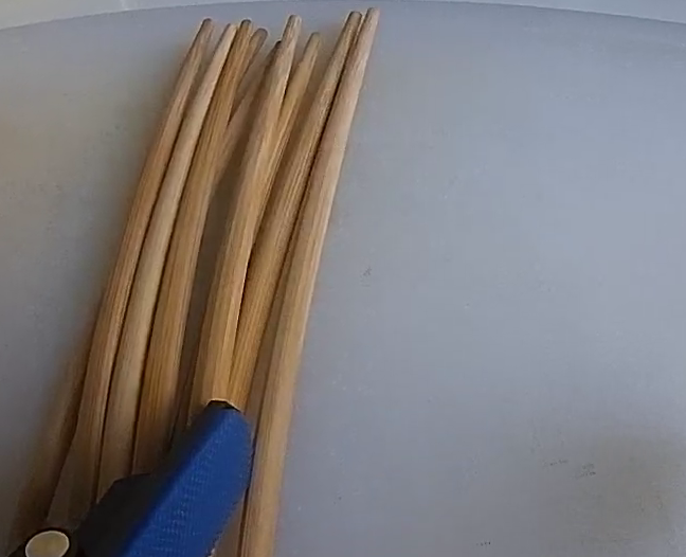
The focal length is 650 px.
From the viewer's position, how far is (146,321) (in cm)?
13.7

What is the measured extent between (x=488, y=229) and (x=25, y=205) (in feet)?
0.45

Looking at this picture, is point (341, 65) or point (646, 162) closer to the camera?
point (646, 162)

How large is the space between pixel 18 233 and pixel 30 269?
0.02 metres

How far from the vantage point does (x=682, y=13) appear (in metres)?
0.21

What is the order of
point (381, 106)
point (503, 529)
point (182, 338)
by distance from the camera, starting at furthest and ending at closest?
point (381, 106), point (182, 338), point (503, 529)

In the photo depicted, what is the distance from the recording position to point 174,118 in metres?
0.17

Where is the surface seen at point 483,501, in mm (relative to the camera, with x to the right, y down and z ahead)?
(25, 43, 117)

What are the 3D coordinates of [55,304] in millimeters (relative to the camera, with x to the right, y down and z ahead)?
(-76, 7, 159)

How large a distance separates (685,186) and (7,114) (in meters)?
0.23

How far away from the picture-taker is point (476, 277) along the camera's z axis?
14.4 cm

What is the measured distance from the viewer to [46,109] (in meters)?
0.21

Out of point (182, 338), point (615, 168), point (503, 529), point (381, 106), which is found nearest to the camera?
point (503, 529)

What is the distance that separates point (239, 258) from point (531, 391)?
0.07m

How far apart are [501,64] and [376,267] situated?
0.267ft

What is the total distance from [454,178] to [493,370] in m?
0.05

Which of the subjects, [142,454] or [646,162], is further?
[646,162]

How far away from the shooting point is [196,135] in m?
0.17

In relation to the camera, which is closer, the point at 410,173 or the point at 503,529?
the point at 503,529

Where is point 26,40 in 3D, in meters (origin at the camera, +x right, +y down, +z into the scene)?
(-0.141, -0.096, 0.243)

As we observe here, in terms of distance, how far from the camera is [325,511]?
12.1cm

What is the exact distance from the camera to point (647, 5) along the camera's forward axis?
0.21m

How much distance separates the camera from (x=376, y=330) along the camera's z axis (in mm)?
141
